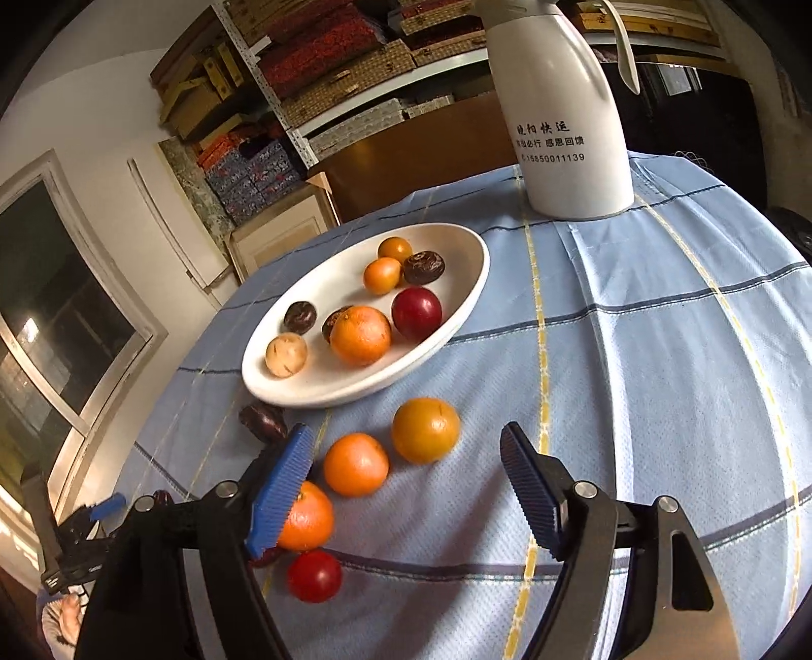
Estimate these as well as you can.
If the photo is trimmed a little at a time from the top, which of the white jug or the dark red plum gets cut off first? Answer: The white jug.
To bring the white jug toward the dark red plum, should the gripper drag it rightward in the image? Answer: No.
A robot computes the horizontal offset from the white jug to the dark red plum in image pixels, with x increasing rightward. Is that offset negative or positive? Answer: Negative.
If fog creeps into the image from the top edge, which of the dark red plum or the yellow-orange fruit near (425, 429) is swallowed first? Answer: The dark red plum.
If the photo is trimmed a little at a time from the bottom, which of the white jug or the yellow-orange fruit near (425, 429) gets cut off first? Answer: The yellow-orange fruit.
